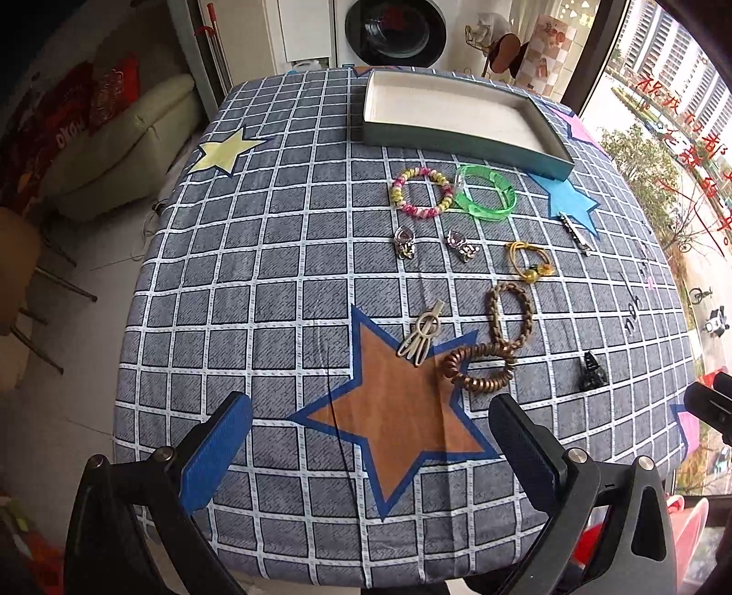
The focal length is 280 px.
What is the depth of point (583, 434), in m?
0.19
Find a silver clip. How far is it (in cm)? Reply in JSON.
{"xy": [575, 233], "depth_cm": 25.6}
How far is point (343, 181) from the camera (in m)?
0.28
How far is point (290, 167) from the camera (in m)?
0.29
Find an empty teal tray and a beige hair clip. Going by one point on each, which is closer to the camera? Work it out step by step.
Empty teal tray: pixel (457, 114), depth ~ 33.4 cm
Beige hair clip: pixel (422, 333), depth ~ 21.6 cm
Comparison: 21.6 < 33.4
Answer: beige hair clip
